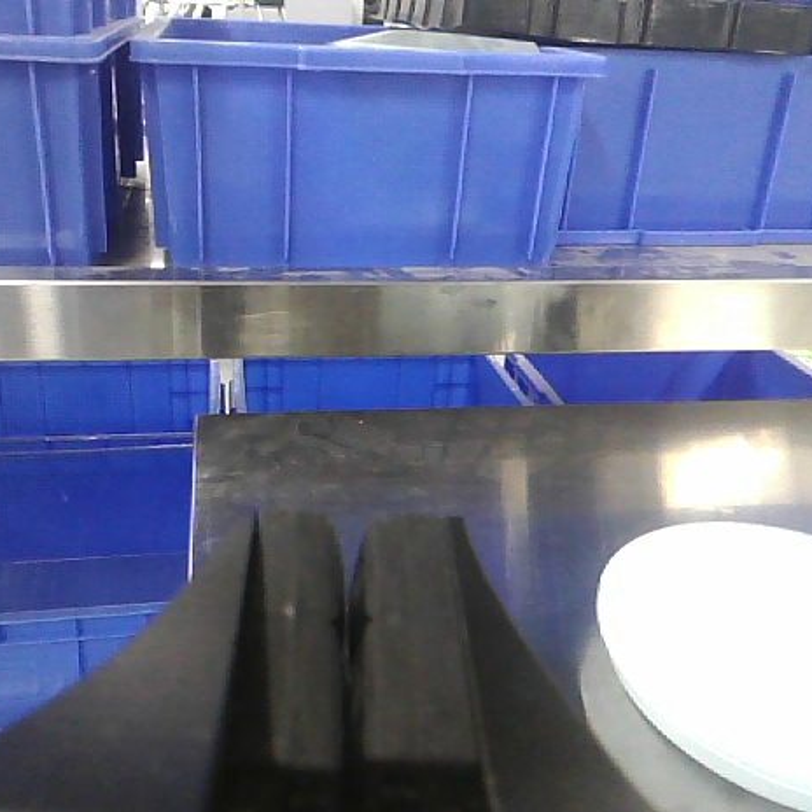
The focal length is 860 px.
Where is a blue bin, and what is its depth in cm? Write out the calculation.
Position in the image: (704, 147)
Endpoints: (713, 241), (721, 53)
Span in the image = sqrt((721 - 713)^2 + (241 - 53)^2) = 188 px
Actual span: about 16.5 cm
Depth = focal length * actual span / span in the image = 860 * 16.5 / 188 = 75.5 cm
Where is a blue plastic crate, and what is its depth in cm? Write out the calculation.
Position in the image: (307, 153)
Endpoints: (149, 141), (571, 148)
Span in the image = sqrt((571 - 149)^2 + (148 - 141)^2) = 422 px
Actual span: about 32.1 cm
Depth = focal length * actual span / span in the image = 860 * 32.1 / 422 = 65.4 cm
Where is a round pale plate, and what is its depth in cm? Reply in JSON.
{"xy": [755, 637], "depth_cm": 43.9}
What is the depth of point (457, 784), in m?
0.070
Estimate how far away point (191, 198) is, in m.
0.640
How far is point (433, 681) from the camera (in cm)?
8.1
